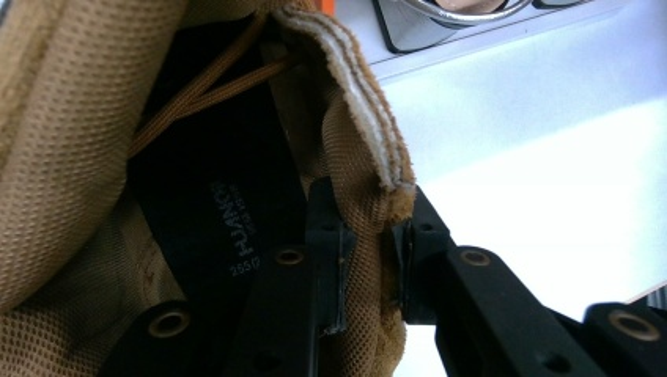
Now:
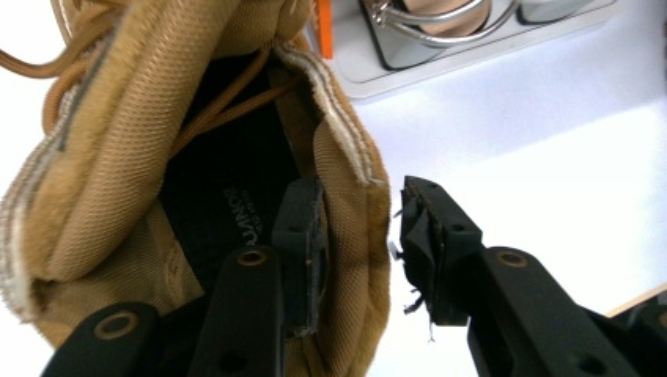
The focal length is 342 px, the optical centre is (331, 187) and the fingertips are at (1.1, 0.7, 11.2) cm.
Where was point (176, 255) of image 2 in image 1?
[154, 258]
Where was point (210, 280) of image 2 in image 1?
[195, 284]
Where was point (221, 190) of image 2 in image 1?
[206, 184]
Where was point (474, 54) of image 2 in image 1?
[485, 38]
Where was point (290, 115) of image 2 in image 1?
[286, 99]
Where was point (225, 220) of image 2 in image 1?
[212, 218]
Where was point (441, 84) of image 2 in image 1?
[449, 70]
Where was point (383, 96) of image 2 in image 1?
[385, 82]
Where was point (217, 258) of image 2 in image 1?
[204, 260]
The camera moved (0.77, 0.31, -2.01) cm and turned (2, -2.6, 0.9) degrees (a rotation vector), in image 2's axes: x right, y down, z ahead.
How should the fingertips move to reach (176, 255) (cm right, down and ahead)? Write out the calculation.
Same point in image 1: (154, 258)
Lens distortion: small
Without the rotation = (154, 258) rotated by (-2, 2.6, -0.9) degrees = (173, 271)
Disparity in y = 271 - 255 = 16 px
Pixels from centre = 271 - 187 = 84 px
Depth = (focal length * move down - pixels from centre * move ahead) / disparity = (342 * 0.31 - 84 * (-2.01)) / 16 = (106.02 - (-168.84)) / 16 = 274.86 / 16 = 17.2 cm
Right of the camera = (x - centre x) * depth / focal length = (176 - 331) * 17.2 / 342 = -7.8 cm
Down from the camera = (y - centre y) * depth / focal length = (255 - 187) * 17.2 / 342 = 3.4 cm
Offset = (right, down, depth) - fingertips = (-7.8, 3.4, 17.2) - (1.1, 0.7, 11.2) = (-8.9, 2.7, 6.0) cm
Between the fingers? no
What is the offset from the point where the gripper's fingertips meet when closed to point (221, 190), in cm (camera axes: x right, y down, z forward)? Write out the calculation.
Same point in image 1: (206, 184)
Lens distortion: small
Without the rotation = (206, 184) rotated by (-2, 2.6, -0.9) degrees = (223, 198)
Disparity in y = 198 - 190 = 8 px, too small to triangulate
Depth by eye ≈ 17.5 cm
Right of the camera = (x - centre x) * depth / focal length = (221 - 331) * 17.5 / 342 = -5.6 cm
Down from the camera = (y - centre y) * depth / focal length = (190 - 187) * 17.5 / 342 = 0.2 cm
Offset = (right, down, depth) - fingertips = (-5.6, 0.2, 17.5) - (1.1, 0.7, 11.2) = (-6.7, -0.5, 6.3) cm
Between the fingers? no
